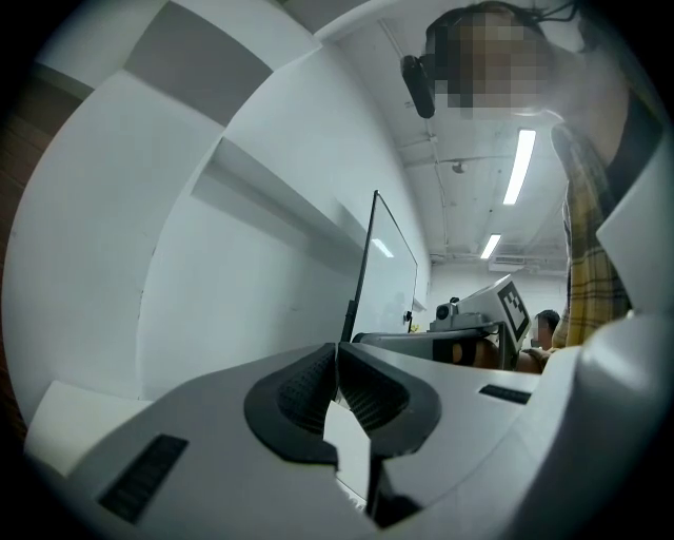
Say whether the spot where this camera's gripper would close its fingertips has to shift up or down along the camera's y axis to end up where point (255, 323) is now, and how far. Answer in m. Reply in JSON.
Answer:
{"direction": "down", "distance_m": 0.175}

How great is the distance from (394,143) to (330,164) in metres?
1.318

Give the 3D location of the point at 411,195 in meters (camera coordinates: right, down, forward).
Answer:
(1.011, -0.958, 1.945)

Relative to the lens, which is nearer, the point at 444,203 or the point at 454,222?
the point at 444,203

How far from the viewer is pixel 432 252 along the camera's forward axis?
11.478 feet

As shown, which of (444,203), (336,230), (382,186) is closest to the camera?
(336,230)

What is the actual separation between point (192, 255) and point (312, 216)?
47.9 centimetres

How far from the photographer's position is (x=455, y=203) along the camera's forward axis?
1.975 meters

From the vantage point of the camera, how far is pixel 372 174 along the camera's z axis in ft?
3.317

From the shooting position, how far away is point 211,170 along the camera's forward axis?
403 millimetres

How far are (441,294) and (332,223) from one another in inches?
160.48

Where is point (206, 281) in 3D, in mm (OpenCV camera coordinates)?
(-421, 48, 433)

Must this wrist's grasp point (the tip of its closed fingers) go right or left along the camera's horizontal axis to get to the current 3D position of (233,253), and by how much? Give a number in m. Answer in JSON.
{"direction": "left", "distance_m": 0.372}

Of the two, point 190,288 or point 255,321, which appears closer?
point 190,288

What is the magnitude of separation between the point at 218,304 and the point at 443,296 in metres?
4.450

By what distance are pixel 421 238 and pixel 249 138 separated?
2.815 metres

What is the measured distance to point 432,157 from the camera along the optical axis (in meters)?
1.438

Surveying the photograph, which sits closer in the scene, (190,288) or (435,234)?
(190,288)

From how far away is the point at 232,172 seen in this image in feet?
1.486

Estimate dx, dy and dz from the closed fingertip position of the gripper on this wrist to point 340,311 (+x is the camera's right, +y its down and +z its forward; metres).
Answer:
(0.018, 0.244, 0.908)

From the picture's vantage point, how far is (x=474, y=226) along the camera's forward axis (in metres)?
2.303

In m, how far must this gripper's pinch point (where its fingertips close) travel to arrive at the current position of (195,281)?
0.536

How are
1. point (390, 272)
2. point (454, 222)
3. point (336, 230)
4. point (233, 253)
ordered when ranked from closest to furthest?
point (233, 253) < point (336, 230) < point (390, 272) < point (454, 222)

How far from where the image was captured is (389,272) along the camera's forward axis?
869mm

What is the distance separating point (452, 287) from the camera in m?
3.534

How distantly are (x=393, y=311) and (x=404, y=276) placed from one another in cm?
31.3

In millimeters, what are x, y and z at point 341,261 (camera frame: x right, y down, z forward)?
(32, -33, 992)
